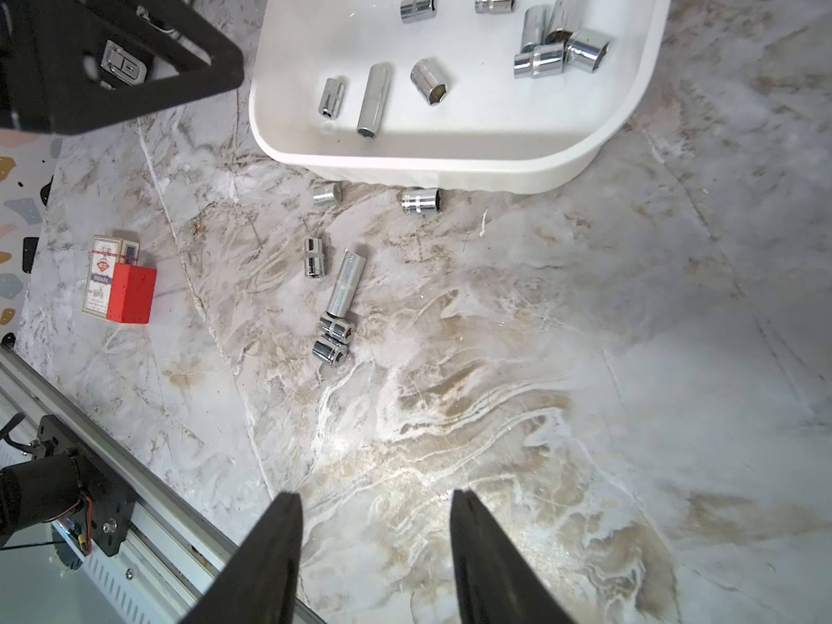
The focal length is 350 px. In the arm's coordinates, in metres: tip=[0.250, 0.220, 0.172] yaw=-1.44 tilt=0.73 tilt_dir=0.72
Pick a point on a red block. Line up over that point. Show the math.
Red block: at (133, 284)
Going straight down, the gripper lands at: (483, 420)
Offset right in the image ≈ -0.358 m
Offset up in the image ≈ 0.109 m
Image right, in the arm's axes = (cos(yaw), sin(yaw)) = (cos(-1.44), sin(-1.44)) = (0.130, -0.991)
Image up, in the arm's axes = (-sin(yaw), cos(yaw)) = (0.991, 0.130)
Move = offset right · image right + offset up · image up = -0.358 · (0.130, -0.991) + 0.109 · (0.991, 0.130) = (0.061, 0.369) m
Target = tip + move = (0.250, 0.220) + (0.061, 0.369) = (0.311, 0.589) m
Length of the move = √(0.061² + 0.369²) = 0.374 m
Lined up to begin with (within 0.02 m)? 0.374 ≥ 0.02, so no
